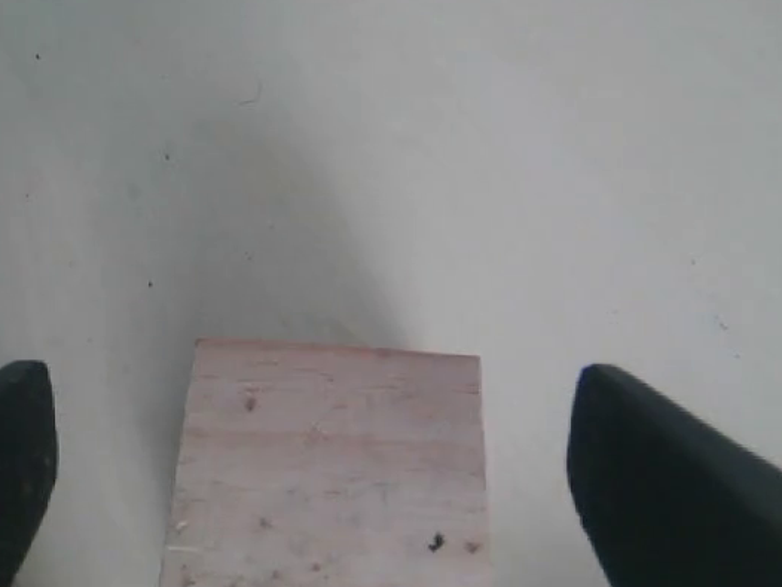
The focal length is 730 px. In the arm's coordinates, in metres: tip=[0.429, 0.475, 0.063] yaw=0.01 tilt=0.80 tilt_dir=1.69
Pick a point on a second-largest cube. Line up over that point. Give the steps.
Second-largest cube: pixel (329, 465)
Spot straight below the gripper: (320, 430)
Error right in the image ≈ 0.002 m
Error up in the image ≈ -0.007 m
Image right, in the arm's axes = (cos(yaw), sin(yaw)) = (cos(0.01), sin(0.01)) = (1.000, 0.010)
Image up, in the arm's axes = (-sin(yaw), cos(yaw)) = (-0.010, 1.000)
Move = error right × image right + error up × image up = 0.002 × (1.000, 0.010) + (-0.007) × (-0.010, 1.000) = (0.002, -0.007) m
New position = tip + move = (0.429, 0.475) + (0.002, -0.007) = (0.431, 0.468) m
Length of the move = √(0.002² + (-0.007)²) = 0.007 m
Lined up already (within 0.02 m)? 0.007 < 0.02, so yes
